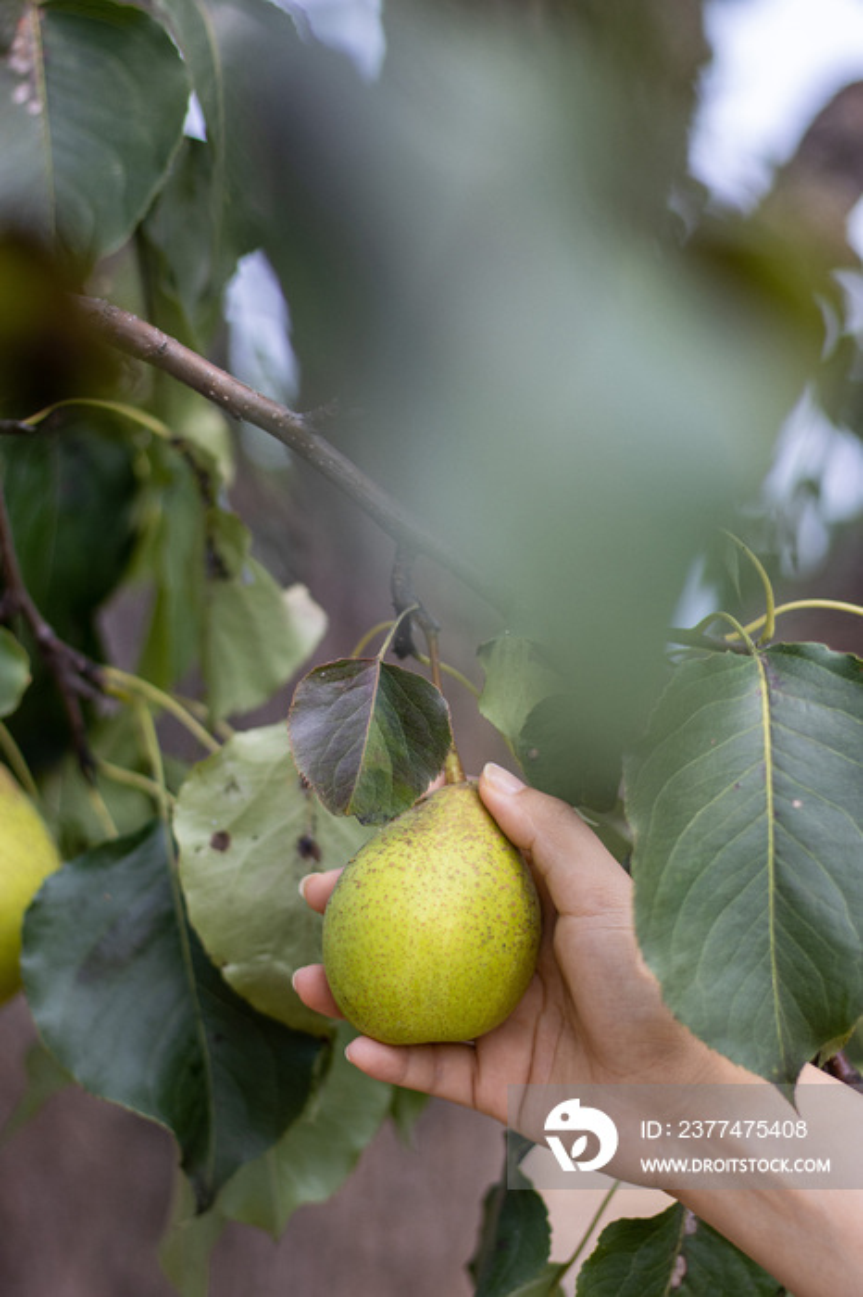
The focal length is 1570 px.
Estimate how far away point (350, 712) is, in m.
0.42
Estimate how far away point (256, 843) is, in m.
0.52
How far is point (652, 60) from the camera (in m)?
0.28
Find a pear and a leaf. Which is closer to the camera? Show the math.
Pear: at (432, 925), depth ≈ 41.4 cm
Leaf: at (156, 1012), depth ≈ 53.8 cm
Depths: 41.4 < 53.8
Closer: pear
